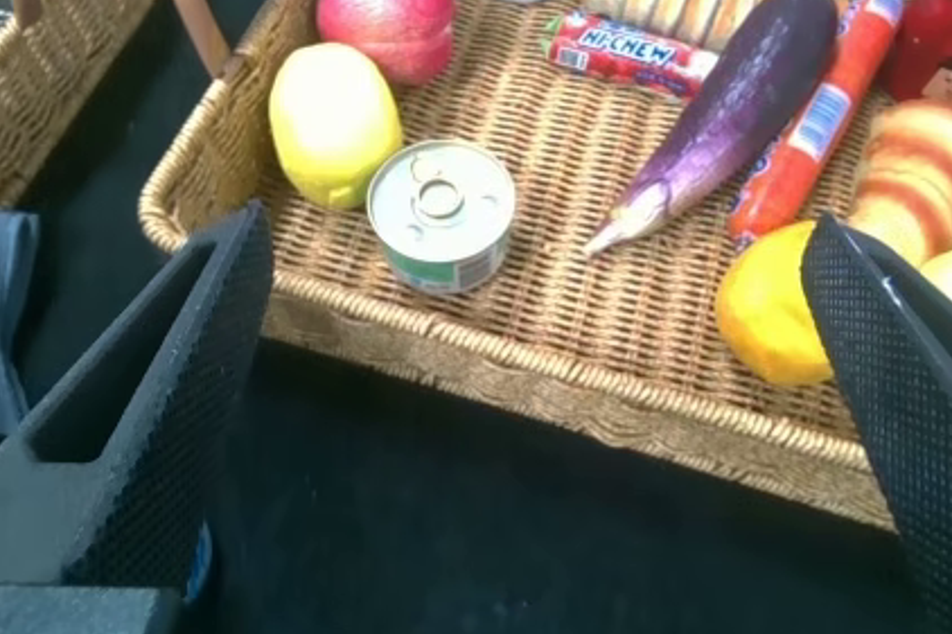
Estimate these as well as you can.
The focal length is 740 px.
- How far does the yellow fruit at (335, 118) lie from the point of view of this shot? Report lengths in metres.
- That's 0.334 metres.
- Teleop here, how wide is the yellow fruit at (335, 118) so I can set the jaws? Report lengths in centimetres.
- Best guess: 5.9 centimetres.
